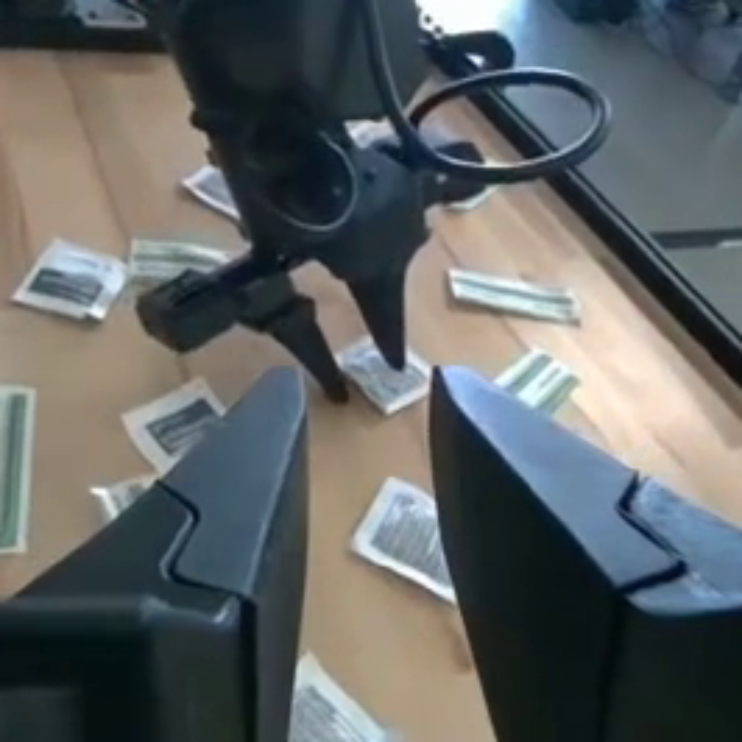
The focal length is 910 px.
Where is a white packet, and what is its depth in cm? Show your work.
Location: (73, 280)
Opposite edges: (31, 268), (115, 298)
Apparent size = sqrt((115 - 31)**2 + (298 - 268)**2) = 89 px
Actual size ~ 5.0 cm
Depth = focal length * actual size / apparent size = 910 * 5.0 / 89 = 51.1 cm
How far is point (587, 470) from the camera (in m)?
0.08
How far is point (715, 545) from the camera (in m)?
0.07
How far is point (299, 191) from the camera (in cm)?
40.6
